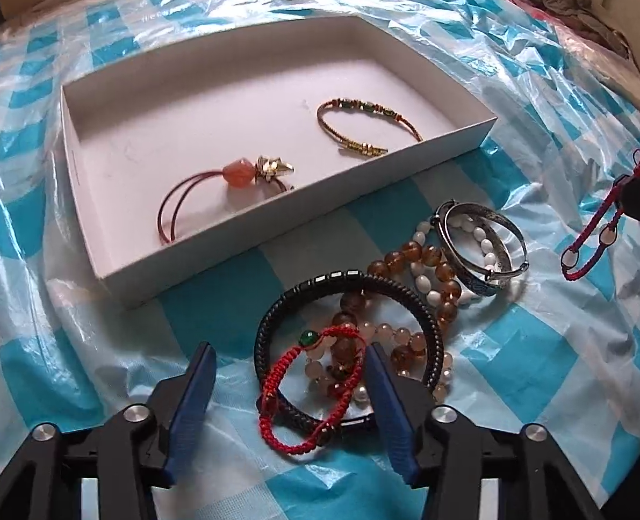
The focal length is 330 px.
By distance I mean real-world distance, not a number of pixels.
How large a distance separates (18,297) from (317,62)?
0.978ft

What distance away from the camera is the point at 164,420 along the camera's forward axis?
7.2 cm

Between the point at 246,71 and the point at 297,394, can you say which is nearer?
the point at 297,394

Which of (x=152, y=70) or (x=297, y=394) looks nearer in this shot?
(x=297, y=394)

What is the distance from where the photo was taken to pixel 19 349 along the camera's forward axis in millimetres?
108

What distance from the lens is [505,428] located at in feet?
0.404

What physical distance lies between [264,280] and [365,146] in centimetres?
11.7

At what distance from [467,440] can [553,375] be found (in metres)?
0.114

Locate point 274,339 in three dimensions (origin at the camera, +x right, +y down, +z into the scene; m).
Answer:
(-0.020, 0.036, 0.144)

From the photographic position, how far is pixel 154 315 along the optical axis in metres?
0.139

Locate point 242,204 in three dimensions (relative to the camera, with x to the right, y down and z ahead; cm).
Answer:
(-4.2, -3.0, 17.7)

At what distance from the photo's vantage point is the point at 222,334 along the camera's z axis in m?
0.141

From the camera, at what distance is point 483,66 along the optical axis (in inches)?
11.37

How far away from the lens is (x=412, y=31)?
1.004 feet

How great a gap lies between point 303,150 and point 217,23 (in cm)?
25.5

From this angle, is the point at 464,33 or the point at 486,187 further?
the point at 464,33

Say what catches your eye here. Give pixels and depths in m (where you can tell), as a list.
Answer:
- orange bead [240,174]: 0.174 m
- white box [85,216]: 0.130 m
- gold bracelet [364,126]
- red braided bracelet [310,383]

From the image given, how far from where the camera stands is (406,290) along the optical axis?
146mm
